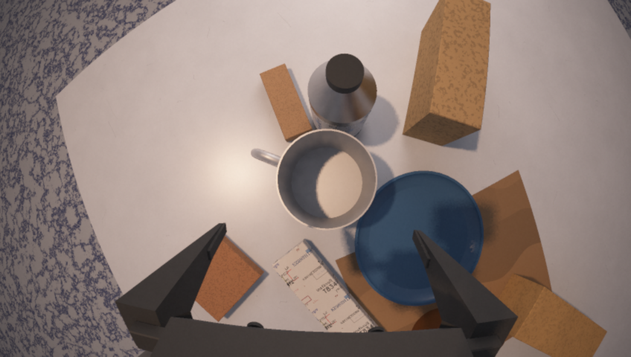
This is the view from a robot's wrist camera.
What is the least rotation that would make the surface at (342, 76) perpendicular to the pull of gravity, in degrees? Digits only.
0
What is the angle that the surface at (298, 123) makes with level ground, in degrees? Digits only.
0
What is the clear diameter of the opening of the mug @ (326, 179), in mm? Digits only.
88
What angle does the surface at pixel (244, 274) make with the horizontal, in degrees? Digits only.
0
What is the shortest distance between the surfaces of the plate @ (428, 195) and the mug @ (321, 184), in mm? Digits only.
8
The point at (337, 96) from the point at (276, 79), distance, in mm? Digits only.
143
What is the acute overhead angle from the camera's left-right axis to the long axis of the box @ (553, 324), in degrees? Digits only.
31
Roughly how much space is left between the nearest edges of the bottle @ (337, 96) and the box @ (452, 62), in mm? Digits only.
50
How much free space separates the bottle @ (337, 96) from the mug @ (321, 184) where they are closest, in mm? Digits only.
5
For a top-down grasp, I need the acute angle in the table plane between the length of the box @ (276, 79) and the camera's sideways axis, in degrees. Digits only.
68
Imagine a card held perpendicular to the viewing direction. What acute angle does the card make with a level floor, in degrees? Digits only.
4
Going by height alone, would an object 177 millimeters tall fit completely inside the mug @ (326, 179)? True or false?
false
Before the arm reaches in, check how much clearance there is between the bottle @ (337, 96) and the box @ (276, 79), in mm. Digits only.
4
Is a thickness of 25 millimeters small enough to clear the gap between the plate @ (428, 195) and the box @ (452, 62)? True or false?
true
